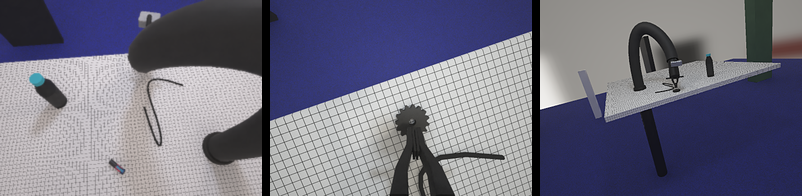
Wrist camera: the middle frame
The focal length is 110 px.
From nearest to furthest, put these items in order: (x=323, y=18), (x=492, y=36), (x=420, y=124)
(x=420, y=124), (x=323, y=18), (x=492, y=36)

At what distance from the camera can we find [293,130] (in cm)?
13.5

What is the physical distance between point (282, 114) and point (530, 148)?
1.285m

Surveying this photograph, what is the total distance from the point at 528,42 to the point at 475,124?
0.134 metres

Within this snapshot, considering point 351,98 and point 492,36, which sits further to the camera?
point 492,36

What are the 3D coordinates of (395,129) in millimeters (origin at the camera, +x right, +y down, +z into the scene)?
(-7, 41, 144)

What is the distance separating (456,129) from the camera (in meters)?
0.150

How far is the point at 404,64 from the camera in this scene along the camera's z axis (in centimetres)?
89.4

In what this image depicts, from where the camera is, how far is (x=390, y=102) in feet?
0.466

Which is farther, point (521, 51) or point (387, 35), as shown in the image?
point (387, 35)

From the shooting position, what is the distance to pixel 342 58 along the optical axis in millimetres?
859

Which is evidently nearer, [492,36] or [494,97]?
[494,97]

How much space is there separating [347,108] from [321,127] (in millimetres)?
40

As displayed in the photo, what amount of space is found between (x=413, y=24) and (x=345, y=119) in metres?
0.982

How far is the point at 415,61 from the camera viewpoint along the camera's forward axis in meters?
0.899

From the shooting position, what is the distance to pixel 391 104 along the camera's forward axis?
0.467ft

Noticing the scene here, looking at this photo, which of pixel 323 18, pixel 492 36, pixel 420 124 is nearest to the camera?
pixel 420 124

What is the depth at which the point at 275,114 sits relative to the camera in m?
0.842

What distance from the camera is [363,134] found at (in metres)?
0.141

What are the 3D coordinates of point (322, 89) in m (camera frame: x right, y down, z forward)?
(-0.605, -0.068, 0.858)

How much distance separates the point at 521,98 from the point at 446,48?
88.3 centimetres

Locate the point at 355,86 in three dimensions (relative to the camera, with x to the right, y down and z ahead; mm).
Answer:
(-358, -89, 875)

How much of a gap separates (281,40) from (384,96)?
118.3cm
